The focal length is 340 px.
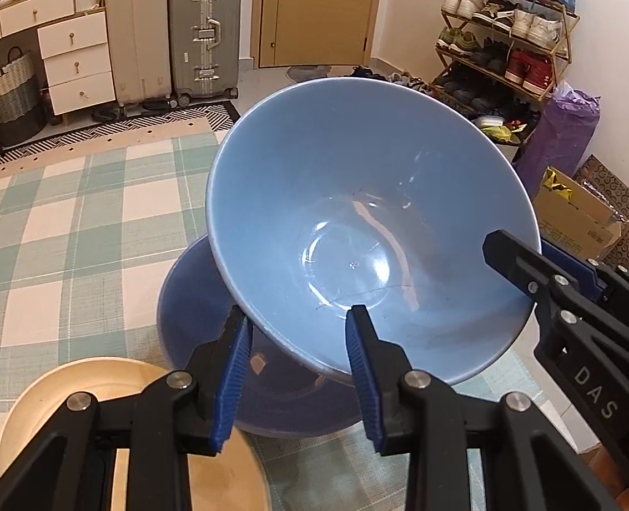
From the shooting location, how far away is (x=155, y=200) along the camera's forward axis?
501 mm

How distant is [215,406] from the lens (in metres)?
0.079

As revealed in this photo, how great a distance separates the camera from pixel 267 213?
0.185 metres

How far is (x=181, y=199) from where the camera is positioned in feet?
1.674

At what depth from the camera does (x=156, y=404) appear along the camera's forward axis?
73mm

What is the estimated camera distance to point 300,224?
20.6 centimetres

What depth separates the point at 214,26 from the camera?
1679 millimetres

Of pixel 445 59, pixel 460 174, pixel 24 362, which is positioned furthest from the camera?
pixel 445 59

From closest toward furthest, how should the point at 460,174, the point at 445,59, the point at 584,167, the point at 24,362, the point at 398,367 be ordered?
the point at 398,367, the point at 460,174, the point at 24,362, the point at 584,167, the point at 445,59

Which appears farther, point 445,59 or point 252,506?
point 445,59

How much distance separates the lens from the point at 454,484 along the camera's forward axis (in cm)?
5.3

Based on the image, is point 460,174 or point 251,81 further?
point 251,81

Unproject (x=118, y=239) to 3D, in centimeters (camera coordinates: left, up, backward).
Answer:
(28.5, 1.9, -43.6)

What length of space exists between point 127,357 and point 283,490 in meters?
0.214

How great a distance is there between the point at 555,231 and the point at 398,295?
55.39 inches

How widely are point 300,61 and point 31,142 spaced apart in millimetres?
2371

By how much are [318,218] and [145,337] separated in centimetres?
25.8

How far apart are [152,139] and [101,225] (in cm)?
139.1

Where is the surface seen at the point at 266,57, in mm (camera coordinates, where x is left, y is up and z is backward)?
(408, 1729, -2596)

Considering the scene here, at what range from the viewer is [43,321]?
0.327 meters

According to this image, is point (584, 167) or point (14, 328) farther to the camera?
point (584, 167)

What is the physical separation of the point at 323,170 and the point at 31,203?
57.9cm

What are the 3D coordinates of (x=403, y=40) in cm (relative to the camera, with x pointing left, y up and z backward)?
(-84.8, 194.5, -258.3)
